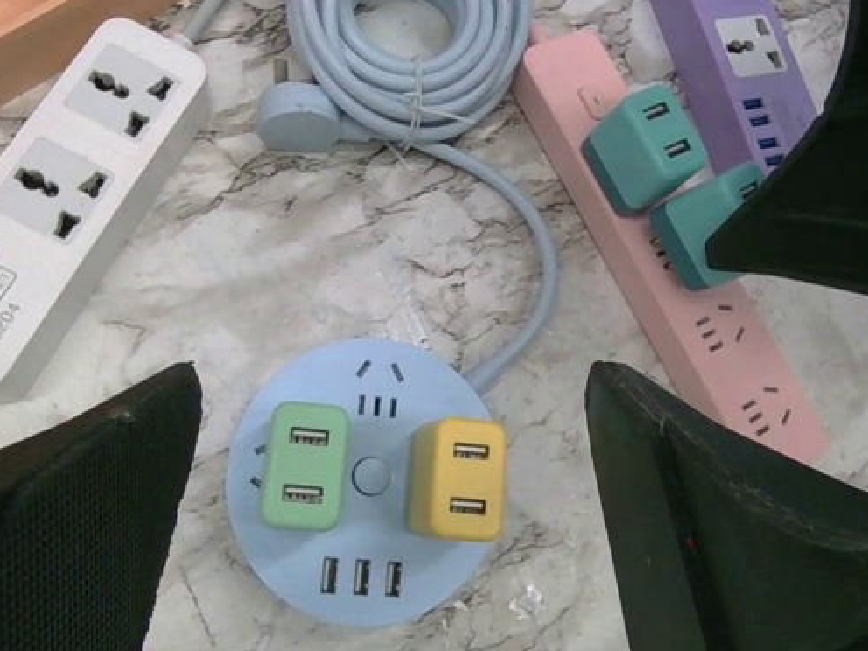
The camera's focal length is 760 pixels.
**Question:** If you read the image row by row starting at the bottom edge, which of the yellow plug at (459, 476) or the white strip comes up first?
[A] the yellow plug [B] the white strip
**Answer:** A

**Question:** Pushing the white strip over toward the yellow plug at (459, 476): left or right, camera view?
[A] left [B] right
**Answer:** B

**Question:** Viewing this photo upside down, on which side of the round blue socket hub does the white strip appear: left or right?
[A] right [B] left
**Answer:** A

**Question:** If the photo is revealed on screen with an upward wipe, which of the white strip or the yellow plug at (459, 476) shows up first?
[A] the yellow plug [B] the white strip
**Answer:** A

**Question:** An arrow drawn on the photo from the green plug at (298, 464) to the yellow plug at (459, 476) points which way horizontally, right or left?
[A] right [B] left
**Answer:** A

